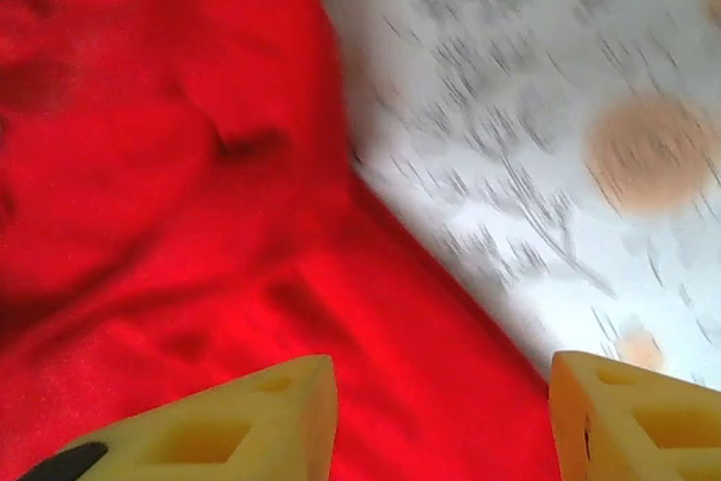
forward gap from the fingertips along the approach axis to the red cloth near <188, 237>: 7.6 cm
